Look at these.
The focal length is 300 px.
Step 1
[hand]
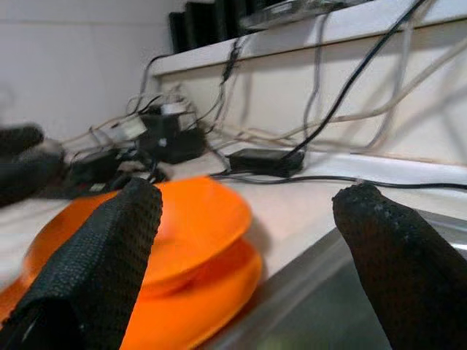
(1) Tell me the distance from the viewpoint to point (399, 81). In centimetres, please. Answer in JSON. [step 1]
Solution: {"answer_cm": 36.0}
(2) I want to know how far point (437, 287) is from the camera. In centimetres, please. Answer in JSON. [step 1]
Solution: {"answer_cm": 6.0}
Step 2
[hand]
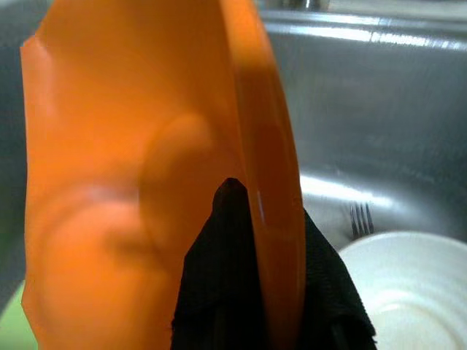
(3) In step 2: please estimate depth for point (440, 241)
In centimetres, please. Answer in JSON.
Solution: {"answer_cm": 22.0}
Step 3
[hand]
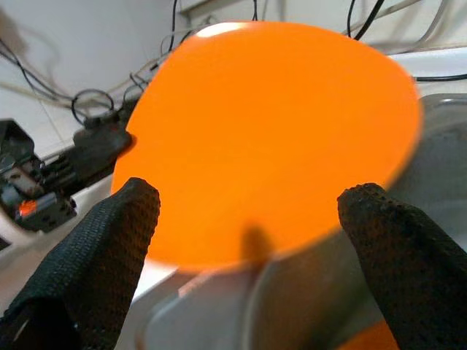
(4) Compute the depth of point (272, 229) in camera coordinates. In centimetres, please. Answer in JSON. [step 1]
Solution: {"answer_cm": 33.0}
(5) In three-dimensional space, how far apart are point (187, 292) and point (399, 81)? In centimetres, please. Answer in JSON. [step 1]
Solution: {"answer_cm": 34.5}
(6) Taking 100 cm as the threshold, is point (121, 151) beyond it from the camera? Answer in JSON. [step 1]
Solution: {"answer": false}
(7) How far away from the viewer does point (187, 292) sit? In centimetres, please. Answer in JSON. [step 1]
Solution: {"answer_cm": 23.8}
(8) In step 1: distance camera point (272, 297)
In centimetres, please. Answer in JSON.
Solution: {"answer_cm": 22.5}
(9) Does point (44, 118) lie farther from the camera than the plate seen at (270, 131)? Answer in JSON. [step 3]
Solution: {"answer": true}
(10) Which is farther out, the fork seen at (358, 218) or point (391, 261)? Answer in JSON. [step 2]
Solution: {"answer": "fork seen at (358, 218)"}
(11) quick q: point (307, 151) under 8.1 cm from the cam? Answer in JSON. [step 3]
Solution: {"answer": false}
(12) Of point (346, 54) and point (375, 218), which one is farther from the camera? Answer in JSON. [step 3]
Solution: {"answer": "point (346, 54)"}
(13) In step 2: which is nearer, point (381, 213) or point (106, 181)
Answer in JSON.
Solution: {"answer": "point (106, 181)"}
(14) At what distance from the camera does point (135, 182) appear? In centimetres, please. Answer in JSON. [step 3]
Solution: {"answer_cm": 9.4}
